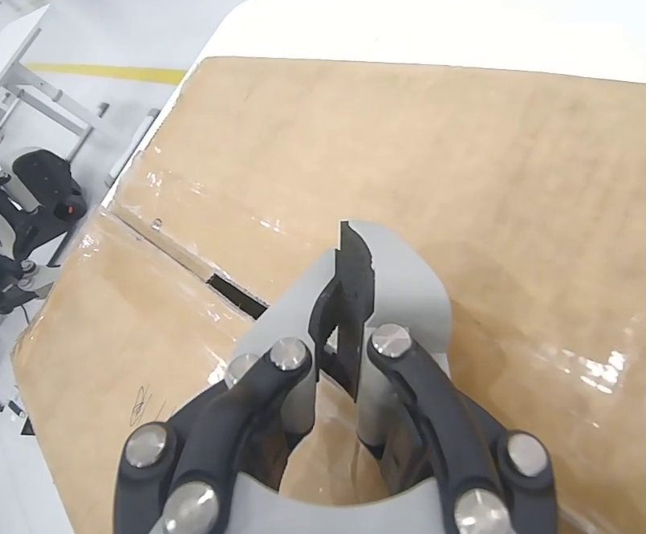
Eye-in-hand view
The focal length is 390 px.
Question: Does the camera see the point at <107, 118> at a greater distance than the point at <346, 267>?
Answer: Yes.

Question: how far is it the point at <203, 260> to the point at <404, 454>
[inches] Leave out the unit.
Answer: 5.2

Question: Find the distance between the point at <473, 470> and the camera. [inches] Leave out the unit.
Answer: 2.5

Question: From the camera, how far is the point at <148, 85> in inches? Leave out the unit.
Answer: 84.3

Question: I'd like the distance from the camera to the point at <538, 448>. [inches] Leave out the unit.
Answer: 2.7

